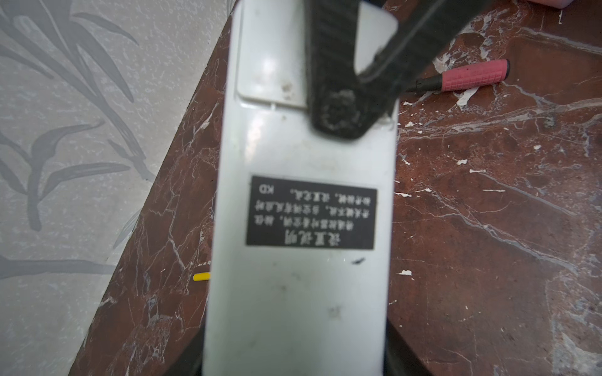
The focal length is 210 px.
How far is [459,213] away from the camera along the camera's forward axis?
200 mm

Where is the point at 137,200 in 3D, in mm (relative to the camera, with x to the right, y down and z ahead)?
(-380, 29, 493)

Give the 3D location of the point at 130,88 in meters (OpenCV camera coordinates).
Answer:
(-0.368, -0.201, 0.458)

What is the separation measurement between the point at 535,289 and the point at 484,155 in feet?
0.36

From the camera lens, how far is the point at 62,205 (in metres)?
0.40

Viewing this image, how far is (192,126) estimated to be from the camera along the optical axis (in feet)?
1.57

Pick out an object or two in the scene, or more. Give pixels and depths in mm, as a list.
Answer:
- white remote control (303, 228): 58 mm

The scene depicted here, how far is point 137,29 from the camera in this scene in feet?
1.49

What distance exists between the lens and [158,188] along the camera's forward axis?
0.46m

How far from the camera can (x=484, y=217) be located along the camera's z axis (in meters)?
0.19

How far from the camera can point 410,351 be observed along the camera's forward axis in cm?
6.2

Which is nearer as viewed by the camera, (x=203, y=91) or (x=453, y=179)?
(x=453, y=179)

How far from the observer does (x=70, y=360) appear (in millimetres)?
425

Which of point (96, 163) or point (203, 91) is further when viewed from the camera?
point (203, 91)

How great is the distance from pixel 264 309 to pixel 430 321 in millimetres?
196

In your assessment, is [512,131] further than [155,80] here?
No

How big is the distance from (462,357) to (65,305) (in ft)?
2.13

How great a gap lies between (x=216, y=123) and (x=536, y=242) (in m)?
0.48
